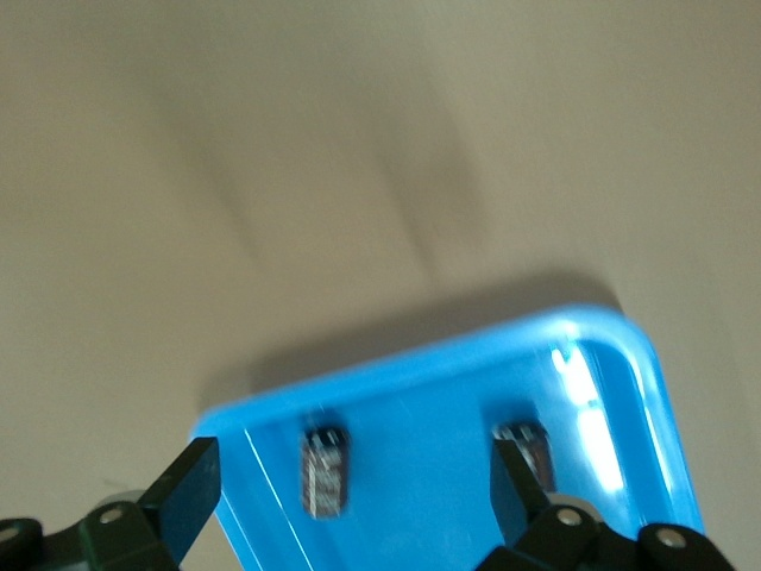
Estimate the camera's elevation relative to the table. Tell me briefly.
The camera is at 24.6 centimeters.
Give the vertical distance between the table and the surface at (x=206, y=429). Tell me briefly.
It's 3.4 centimeters up.
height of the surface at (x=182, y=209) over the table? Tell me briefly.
Its height is 0.0 centimeters.
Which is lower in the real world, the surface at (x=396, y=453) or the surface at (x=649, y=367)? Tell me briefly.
It's the surface at (x=396, y=453).
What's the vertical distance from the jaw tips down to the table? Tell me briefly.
The drop is 10.8 centimeters.
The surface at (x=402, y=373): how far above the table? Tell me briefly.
It's 3.5 centimeters up.
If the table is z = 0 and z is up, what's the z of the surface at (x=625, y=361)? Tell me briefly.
It's 3.0 centimeters up.
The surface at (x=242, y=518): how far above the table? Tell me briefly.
Its height is 2.7 centimeters.
